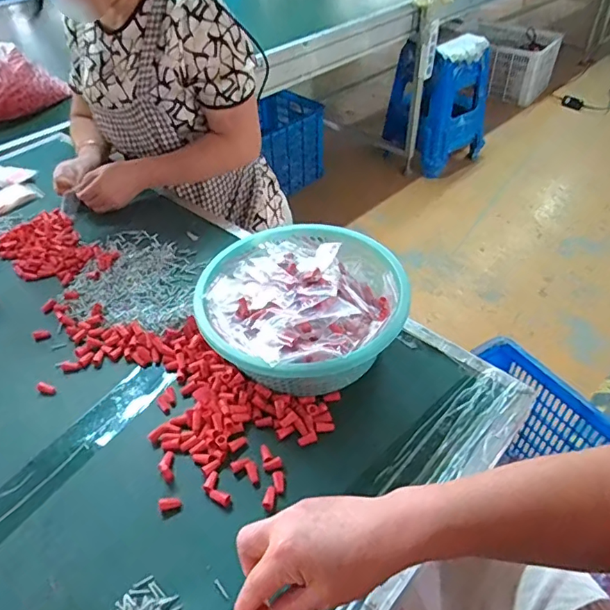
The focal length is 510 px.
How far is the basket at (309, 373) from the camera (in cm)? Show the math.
Edges: (193, 310), (410, 310)
True span ≈ 29.7 cm
Span in the image = 410 - 193 = 217 px
Distance from the camera = focal length * true span / span in the image = 510 * 29.7 / 217 = 69.8 cm
